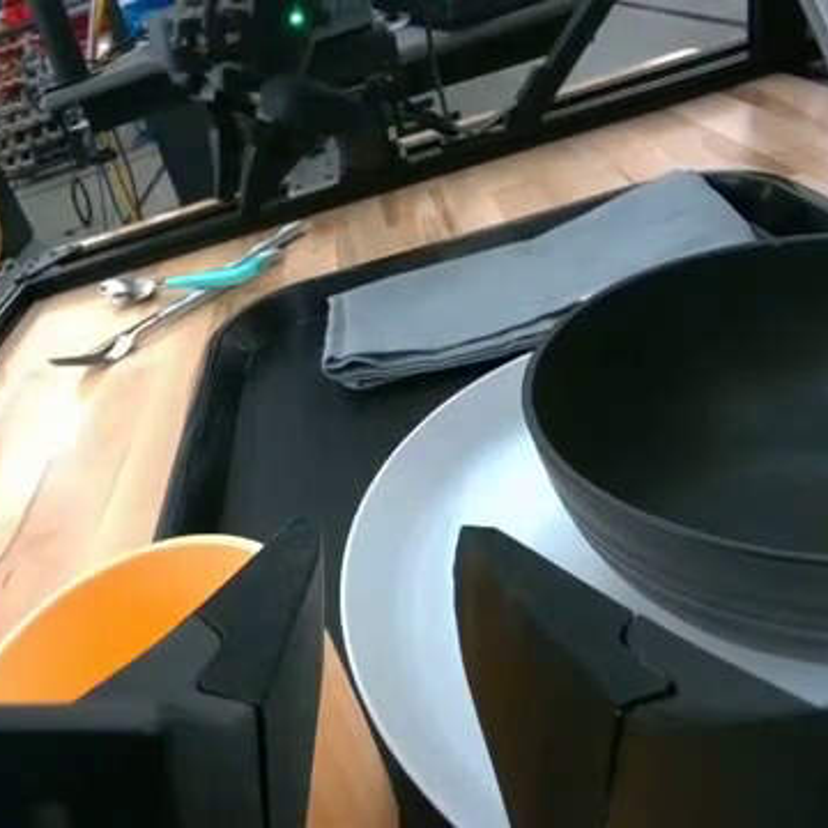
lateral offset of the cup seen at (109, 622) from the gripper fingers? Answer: left: 6.5 centimeters
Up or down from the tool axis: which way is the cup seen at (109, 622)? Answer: down
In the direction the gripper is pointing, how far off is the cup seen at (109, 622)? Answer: 6.5 centimeters
